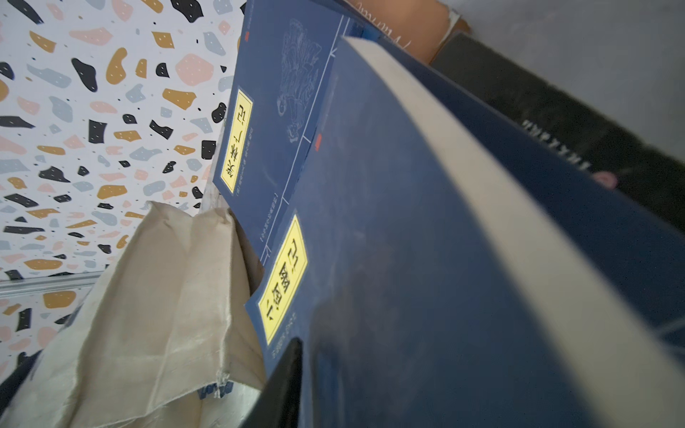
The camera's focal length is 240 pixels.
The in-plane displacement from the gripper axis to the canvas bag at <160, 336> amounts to 7.4 in to the left and 5.2 in down.
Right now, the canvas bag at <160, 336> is 10.0 in from the gripper tips.
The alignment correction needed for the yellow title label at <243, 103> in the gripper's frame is 3.5 in to the left and 2.9 in up.
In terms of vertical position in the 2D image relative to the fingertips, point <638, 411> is further down.
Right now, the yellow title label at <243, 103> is 8.3 in from the gripper tips.
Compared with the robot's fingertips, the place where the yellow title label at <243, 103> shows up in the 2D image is higher.
